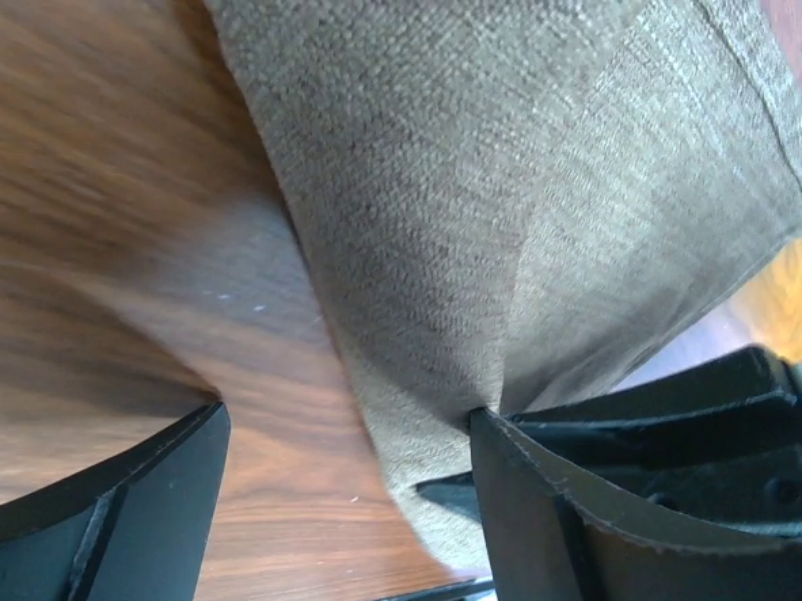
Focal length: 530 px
**Question:** How far apart are the jaw tips and the cloth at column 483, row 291?
A: 5.2 cm B: 9.8 cm
**Answer:** A

